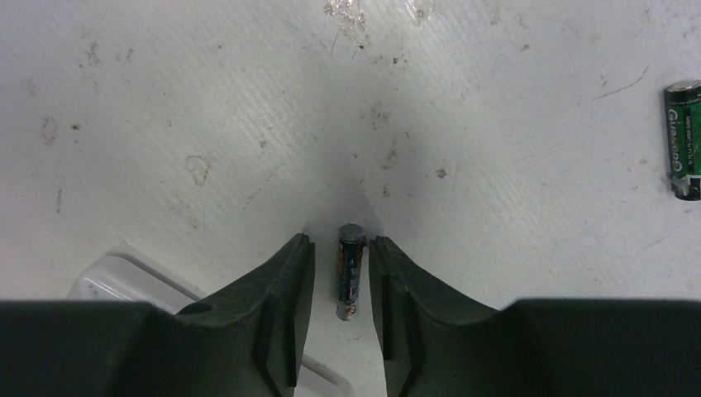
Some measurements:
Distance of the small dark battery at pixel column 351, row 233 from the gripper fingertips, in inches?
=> 0.3 in
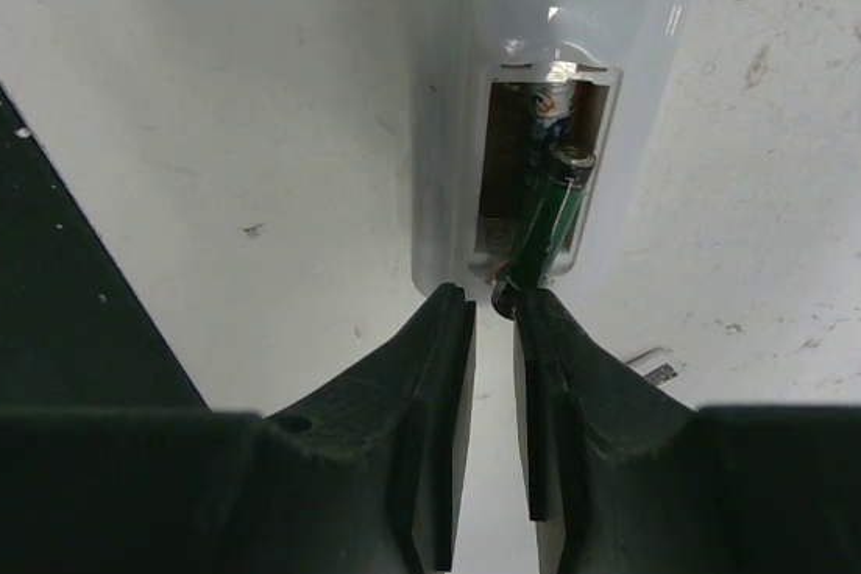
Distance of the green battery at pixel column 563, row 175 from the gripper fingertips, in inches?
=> 1.4 in
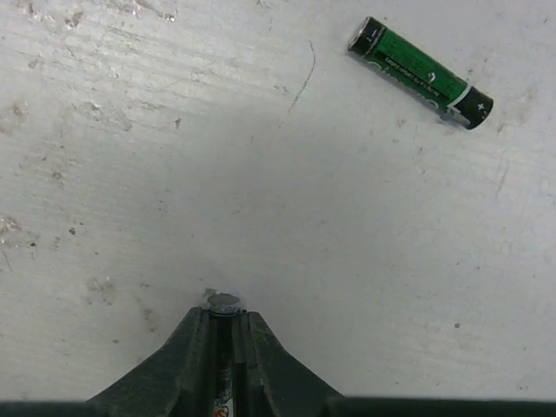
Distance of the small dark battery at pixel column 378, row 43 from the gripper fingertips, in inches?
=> 3.5 in
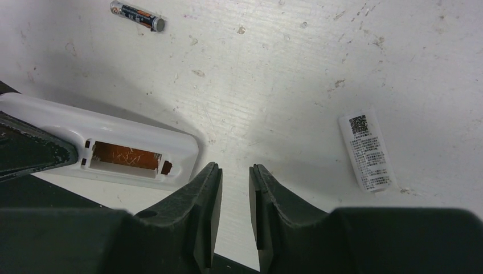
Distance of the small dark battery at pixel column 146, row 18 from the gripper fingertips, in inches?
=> 5.0 in
